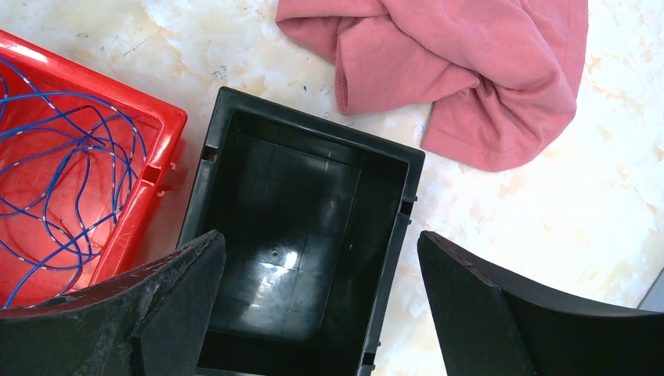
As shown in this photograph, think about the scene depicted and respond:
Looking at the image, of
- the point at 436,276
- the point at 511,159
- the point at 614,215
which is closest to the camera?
the point at 436,276

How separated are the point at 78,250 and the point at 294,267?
0.469 ft

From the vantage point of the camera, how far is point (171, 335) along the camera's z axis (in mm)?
97

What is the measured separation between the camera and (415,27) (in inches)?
8.66

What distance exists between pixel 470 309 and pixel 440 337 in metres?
0.033

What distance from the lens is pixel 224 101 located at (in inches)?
6.66

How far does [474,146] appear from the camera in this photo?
293 mm

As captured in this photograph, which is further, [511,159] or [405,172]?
[511,159]

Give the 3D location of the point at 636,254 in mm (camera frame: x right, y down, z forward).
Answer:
(324, 69, 356)

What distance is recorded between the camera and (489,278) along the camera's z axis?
0.297 feet

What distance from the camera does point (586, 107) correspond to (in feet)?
1.090

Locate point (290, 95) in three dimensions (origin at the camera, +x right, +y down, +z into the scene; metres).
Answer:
(-0.032, -0.072, 0.256)

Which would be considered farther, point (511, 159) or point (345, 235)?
point (511, 159)

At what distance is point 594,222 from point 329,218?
27.9 centimetres

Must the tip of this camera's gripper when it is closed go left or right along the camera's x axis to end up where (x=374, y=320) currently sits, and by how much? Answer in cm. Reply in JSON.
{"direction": "right", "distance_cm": 2.8}

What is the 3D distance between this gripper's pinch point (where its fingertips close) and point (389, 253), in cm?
6.2

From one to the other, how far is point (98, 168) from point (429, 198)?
0.248 meters

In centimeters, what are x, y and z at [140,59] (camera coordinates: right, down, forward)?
(-13.1, -8.9, 22.9)

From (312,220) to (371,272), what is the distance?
0.071 meters

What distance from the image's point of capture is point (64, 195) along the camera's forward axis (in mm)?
217

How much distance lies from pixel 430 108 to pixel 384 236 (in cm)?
13.8

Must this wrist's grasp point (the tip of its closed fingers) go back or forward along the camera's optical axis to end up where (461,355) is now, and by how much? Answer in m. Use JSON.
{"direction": "back", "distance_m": 0.045}

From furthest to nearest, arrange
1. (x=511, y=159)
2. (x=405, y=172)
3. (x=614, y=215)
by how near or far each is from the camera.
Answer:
(x=614, y=215) → (x=511, y=159) → (x=405, y=172)

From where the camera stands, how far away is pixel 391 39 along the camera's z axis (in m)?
0.223

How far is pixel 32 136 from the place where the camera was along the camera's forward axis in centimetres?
21.1

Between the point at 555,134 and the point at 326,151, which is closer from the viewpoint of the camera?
the point at 326,151

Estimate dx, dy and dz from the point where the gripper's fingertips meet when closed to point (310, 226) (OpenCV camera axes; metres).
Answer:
(-0.013, 0.007, 0.111)
